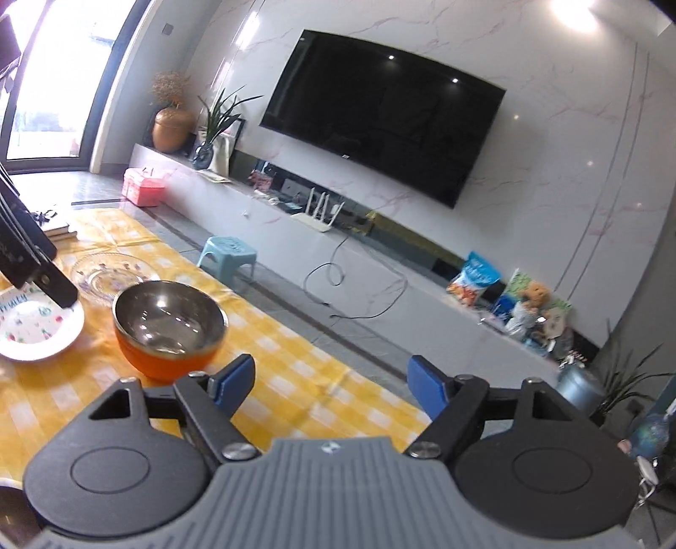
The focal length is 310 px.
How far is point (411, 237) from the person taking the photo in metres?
1.601

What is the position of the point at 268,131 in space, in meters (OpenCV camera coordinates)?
(-0.394, -0.938, 1.756)

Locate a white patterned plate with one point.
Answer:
[34, 330]

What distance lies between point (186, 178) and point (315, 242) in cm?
97.9

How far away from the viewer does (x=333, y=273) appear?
1504 millimetres

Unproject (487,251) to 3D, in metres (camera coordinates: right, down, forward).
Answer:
(0.773, -0.169, 1.449)

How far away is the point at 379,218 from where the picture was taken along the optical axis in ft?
5.383

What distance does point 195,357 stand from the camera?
0.268 m

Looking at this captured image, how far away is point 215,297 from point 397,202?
1.292 metres

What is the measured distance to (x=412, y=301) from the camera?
1394 mm

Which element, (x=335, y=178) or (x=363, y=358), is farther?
(x=335, y=178)

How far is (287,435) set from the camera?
308 mm

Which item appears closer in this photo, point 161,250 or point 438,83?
point 161,250

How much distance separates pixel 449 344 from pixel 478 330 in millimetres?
148

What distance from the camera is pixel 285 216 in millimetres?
1549

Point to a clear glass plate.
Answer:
[110,275]

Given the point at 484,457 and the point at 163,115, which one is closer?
the point at 484,457

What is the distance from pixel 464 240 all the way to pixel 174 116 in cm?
200.8

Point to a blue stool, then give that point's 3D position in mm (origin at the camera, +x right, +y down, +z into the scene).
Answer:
(228, 249), at (-440, -148, 1289)

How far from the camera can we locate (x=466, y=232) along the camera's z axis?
57.90 inches
